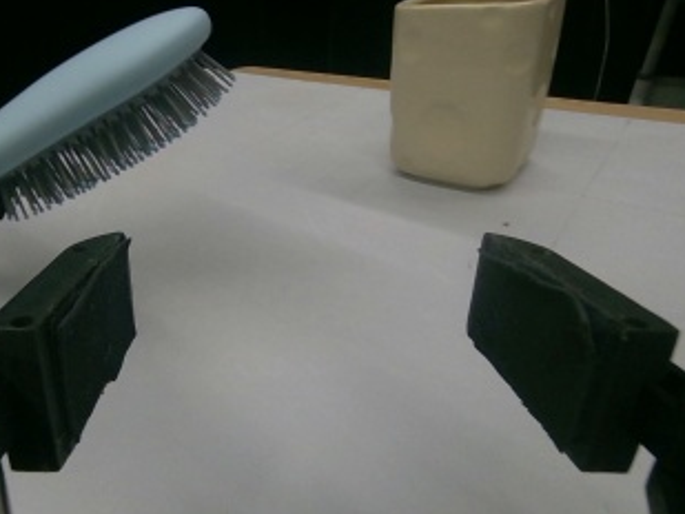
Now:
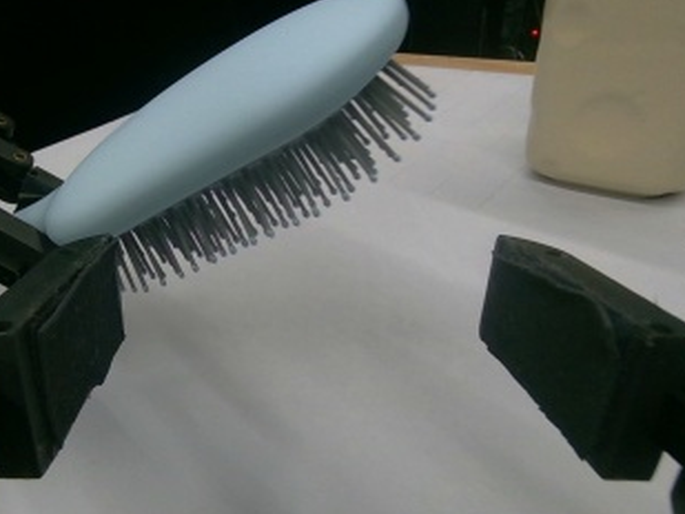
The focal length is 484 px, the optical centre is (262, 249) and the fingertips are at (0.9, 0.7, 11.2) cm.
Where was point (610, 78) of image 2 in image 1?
[442, 91]
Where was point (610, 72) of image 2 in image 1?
[441, 86]
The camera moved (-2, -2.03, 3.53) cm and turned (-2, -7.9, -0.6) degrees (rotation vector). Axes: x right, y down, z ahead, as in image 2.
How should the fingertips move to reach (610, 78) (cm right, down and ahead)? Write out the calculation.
Match in image 1: (442, 91)
Lens distortion: small
Corrected for the turn = (442, 91) rotated by (2, 7.9, 0.6) degrees = (527, 63)
Disparity in x = 527 - 610 = -83 px
Pixels from centre = 527 - 262 = 265 px
Depth = (focal length * move right - pixels from centre * move ahead) / disparity = (484 * (-2) - 265 * 3.53) / (-83) = (-968 - 935.45) / (-83) = -1903.45 / (-83) = 22.9 cm
Right of the camera ~ 16.7 cm
Down from the camera ~ -8.2 cm
From the fingertips = (right, down, depth) - fingertips = (16.7, -8.2, 22.9) - (0.9, 0.7, 11.2) = (15.8, -8.9, 11.7) cm
Between the fingers? no
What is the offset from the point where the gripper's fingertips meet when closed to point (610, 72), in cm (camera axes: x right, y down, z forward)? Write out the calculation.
Match in image 1: (441, 86)
Lens distortion: small
Corrected for the turn = (441, 86) rotated by (2, 7.9, 0.6) degrees = (526, 58)
Disparity in x = 526 - 610 = -84 px
Pixels from centre = 526 - 262 = 264 px
Depth = (focal length * move right - pixels from centre * move ahead) / disparity = (484 * (-2) - 264 * 3.53) / (-84) = (-968 - 931.92) / (-84) = -1899.92 / (-84) = 22.6 cm
Right of the camera ~ 16.4 cm
Down from the camera ~ -8.4 cm
From the fingertips = (right, down, depth) - fingertips = (16.4, -8.4, 22.6) - (0.9, 0.7, 11.2) = (15.5, -9.1, 11.4) cm
Between the fingers? no
